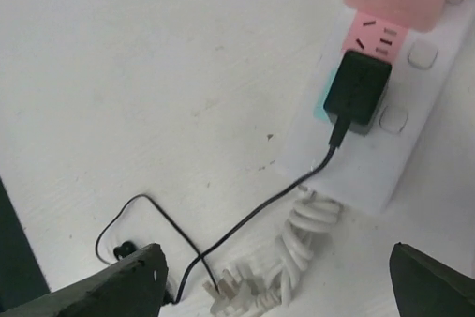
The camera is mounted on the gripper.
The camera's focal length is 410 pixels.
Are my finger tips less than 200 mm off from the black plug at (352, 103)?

Yes.

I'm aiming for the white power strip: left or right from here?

right

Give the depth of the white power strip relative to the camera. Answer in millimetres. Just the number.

258

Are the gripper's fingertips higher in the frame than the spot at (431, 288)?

Yes.

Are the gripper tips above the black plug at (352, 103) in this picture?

No.

